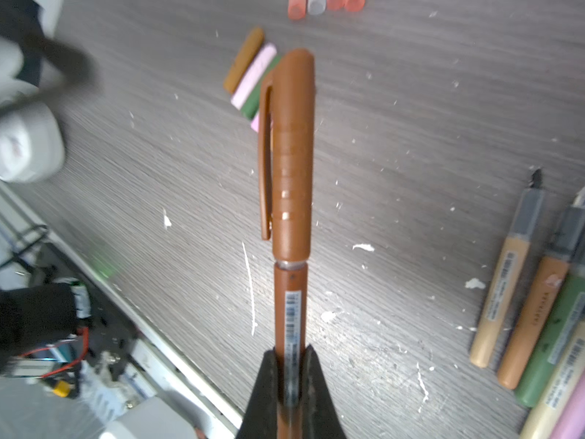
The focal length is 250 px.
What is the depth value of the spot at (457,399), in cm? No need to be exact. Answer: It's about 17 cm away.
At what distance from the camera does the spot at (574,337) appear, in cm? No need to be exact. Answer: The spot at (574,337) sits about 14 cm away.
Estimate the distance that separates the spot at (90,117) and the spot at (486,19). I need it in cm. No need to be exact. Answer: Straight line: 42 cm.
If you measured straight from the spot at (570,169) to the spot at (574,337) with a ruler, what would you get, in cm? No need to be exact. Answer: 9 cm or so.
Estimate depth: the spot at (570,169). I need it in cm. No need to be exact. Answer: It's about 15 cm away.
